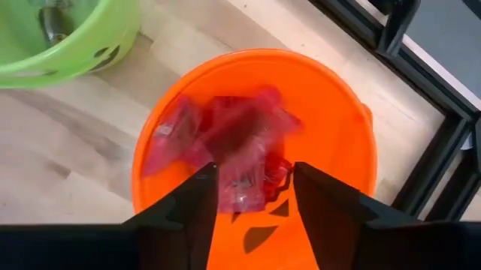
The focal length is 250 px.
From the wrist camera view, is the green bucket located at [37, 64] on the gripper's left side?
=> yes
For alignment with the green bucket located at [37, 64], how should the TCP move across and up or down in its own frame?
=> Shift 10.8 centimeters left and 4.6 centimeters up.
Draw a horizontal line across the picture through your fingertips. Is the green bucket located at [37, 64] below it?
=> No.
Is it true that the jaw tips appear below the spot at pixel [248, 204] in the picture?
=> No.
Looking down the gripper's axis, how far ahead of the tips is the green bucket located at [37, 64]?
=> Close to 2.6 centimeters.
